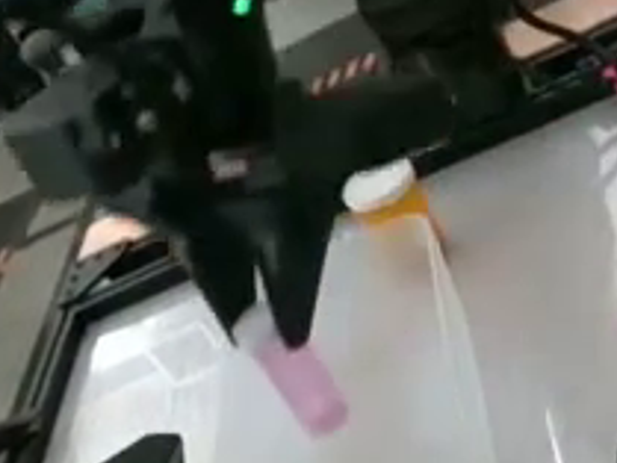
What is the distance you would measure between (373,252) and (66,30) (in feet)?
1.123

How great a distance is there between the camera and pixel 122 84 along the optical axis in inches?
12.41

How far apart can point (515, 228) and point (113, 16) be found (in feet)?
1.056

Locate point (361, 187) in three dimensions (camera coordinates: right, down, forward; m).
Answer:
(0.032, -0.026, 0.584)

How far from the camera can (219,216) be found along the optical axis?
0.361 metres

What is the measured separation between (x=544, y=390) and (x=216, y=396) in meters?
0.224

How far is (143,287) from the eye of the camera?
757mm

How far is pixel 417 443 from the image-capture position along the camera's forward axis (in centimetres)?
48.5

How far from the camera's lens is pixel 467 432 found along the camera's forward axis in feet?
1.559

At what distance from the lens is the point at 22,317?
286.6 centimetres

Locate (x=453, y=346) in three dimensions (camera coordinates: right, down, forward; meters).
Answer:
(0.078, 0.063, 0.515)

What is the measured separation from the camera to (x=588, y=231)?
55.2 cm

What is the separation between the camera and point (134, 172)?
325mm

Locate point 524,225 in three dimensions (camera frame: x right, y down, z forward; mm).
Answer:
(132, -3, 587)

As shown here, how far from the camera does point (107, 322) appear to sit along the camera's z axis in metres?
0.760
